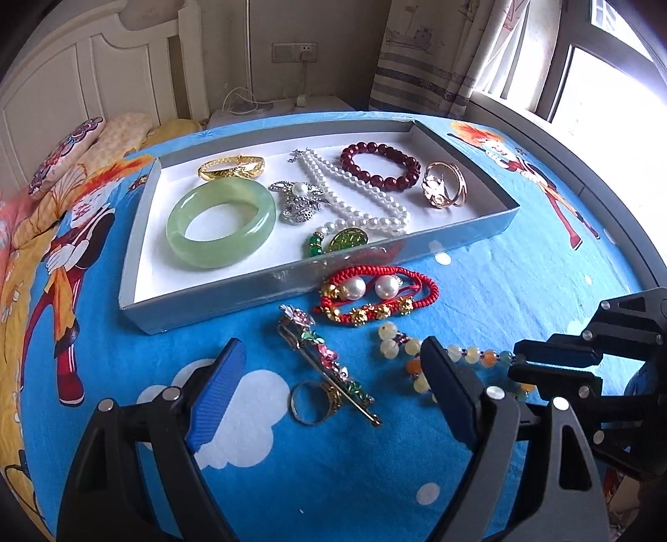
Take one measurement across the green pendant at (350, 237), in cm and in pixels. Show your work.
Actual span ~ 2.4 cm
Edges: (330, 241), (366, 234)
Span in pixels = sqrt((366 - 330)**2 + (241 - 234)**2) = 37 px
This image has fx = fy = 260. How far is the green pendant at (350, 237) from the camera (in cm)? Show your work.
Distance = focal length * actual span / span in pixels = 260 * 2.4 / 37 = 16.9 cm
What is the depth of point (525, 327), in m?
0.14
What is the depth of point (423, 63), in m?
0.56
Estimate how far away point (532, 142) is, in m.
0.38
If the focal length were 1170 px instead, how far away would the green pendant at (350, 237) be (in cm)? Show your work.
Distance = focal length * actual span / span in pixels = 1170 * 2.4 / 37 = 75.9 cm
